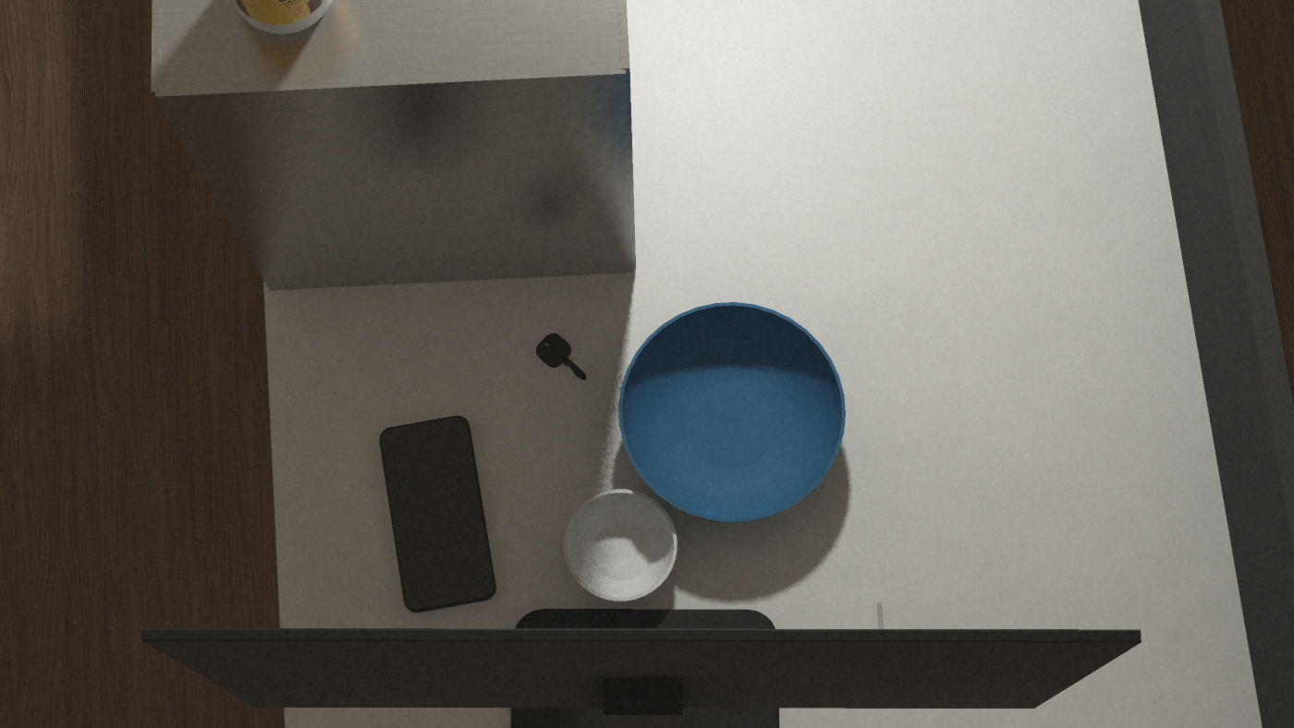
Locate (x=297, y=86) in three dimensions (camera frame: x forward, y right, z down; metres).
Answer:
(1.407, -0.235, -0.186)

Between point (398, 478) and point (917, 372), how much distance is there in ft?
1.48

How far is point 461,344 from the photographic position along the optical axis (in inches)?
71.29

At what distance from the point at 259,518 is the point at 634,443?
0.78 meters

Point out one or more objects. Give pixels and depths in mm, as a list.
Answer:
- phone [437, 514]: 1763 mm
- key [557, 354]: 1805 mm

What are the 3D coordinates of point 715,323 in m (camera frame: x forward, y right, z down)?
(1.782, 0.059, -0.034)

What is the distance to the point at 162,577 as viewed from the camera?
2374mm

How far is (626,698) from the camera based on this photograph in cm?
145.1

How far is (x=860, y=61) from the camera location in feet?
6.17

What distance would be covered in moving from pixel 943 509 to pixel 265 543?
0.92 metres

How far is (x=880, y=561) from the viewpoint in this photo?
1759 mm

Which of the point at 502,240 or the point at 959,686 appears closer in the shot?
the point at 959,686

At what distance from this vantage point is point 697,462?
1.78 metres

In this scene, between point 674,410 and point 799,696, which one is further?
point 674,410

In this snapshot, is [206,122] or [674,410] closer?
[206,122]

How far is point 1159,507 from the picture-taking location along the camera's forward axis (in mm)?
1770

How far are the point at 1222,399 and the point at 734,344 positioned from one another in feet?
1.35

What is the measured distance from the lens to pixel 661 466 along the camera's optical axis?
5.786 ft
